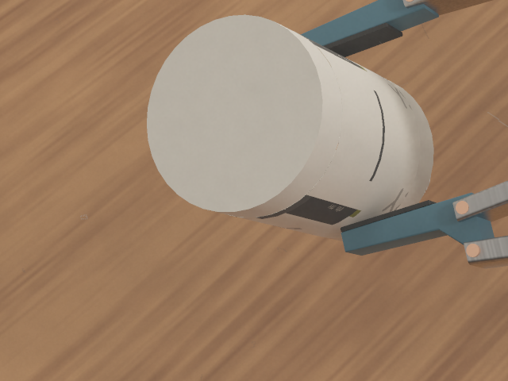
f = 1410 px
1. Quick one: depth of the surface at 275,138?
Estimated at 44.4 cm.
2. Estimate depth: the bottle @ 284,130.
Roughly 44.3 cm from the viewpoint.
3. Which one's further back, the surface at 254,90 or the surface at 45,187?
It's the surface at 45,187.
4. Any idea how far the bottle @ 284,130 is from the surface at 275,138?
roughly 0.4 cm
